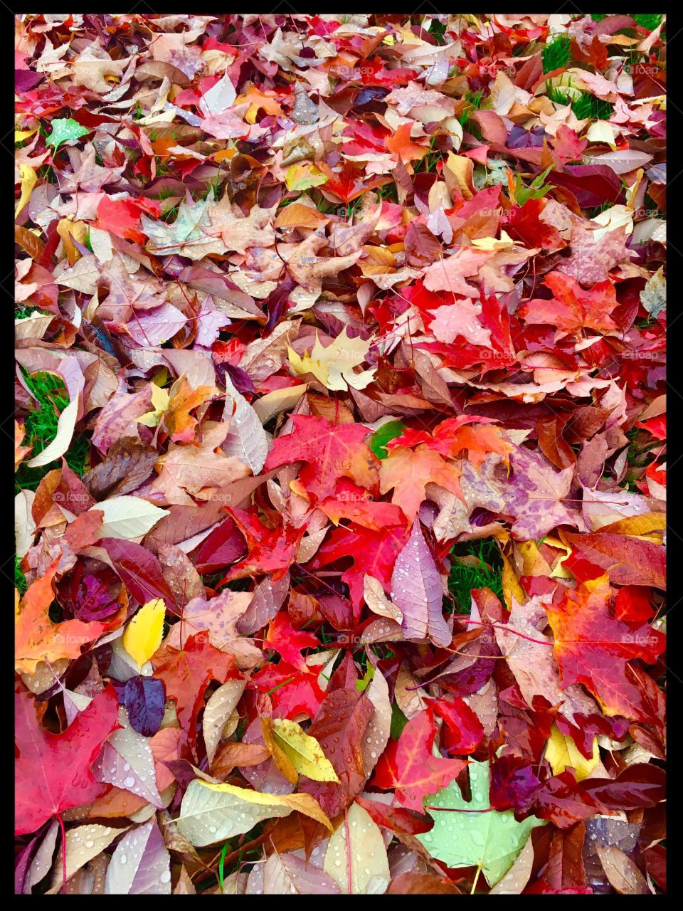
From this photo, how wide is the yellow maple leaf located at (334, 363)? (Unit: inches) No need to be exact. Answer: 3 in
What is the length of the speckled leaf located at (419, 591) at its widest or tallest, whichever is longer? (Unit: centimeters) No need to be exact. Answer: 10 cm
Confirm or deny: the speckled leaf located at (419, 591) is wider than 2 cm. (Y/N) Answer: Y
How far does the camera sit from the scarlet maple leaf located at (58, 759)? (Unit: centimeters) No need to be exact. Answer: 55 cm
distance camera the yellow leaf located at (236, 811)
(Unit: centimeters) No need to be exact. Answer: 54 cm
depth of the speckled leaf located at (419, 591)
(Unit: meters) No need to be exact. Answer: 0.62 m
